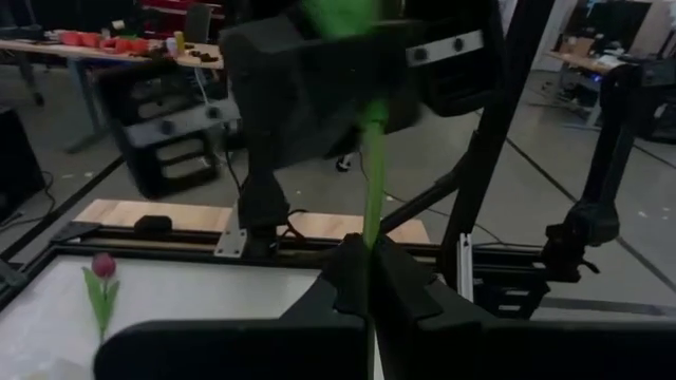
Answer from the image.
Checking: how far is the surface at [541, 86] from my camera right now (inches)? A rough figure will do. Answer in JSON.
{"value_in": 193}

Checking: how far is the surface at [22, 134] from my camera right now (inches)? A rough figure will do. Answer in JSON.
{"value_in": 83}

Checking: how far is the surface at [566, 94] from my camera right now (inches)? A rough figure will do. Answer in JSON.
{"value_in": 184}

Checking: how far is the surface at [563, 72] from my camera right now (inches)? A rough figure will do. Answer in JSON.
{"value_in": 178}

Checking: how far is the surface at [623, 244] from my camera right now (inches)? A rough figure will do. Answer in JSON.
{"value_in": 96}

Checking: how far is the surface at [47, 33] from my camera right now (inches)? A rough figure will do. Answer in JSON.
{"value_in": 111}

